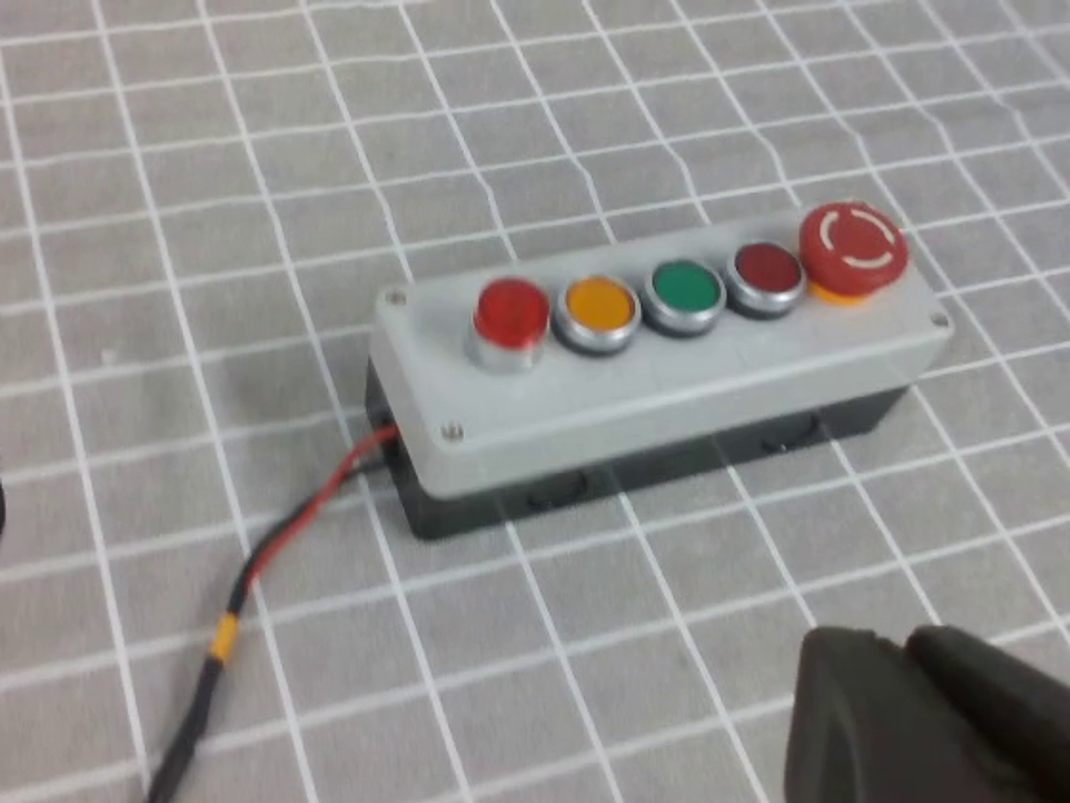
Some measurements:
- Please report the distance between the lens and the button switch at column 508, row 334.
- Looks like 370 millimeters.
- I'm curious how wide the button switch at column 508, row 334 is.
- The button switch at column 508, row 334: about 24 millimeters.
